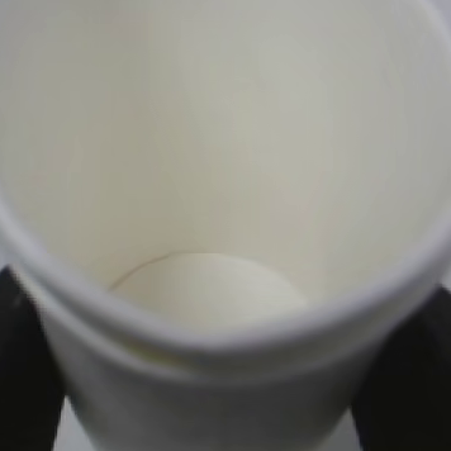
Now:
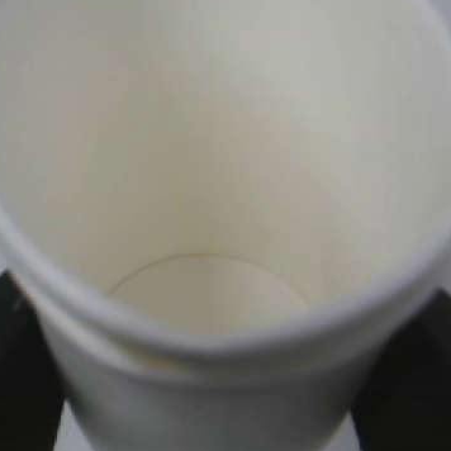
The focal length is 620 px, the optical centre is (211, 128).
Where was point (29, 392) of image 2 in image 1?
on the gripper
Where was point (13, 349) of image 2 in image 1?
on the gripper
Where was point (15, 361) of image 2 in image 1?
on the gripper
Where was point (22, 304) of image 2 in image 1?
on the gripper
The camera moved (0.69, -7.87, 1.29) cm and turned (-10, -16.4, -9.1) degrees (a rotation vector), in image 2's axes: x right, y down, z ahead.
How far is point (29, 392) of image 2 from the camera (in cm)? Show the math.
In image 1: it moves with the camera, so can't triangulate
Depth ≈ 8.5 cm
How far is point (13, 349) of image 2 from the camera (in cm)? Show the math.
In image 1: it moves with the camera, so can't triangulate
Depth ≈ 7.8 cm
